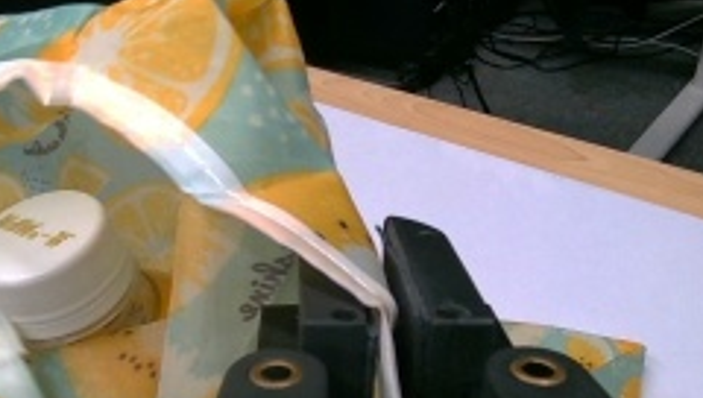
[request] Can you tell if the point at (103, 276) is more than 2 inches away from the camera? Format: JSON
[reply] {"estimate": true}
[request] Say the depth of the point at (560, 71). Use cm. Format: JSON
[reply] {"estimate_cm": 177.4}
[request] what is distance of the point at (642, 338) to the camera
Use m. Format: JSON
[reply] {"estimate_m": 0.291}
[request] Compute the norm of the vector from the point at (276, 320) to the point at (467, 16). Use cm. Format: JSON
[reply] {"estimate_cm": 183.3}
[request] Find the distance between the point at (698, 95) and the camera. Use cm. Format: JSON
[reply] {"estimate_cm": 156.1}
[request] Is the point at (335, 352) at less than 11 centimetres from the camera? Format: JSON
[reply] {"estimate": true}
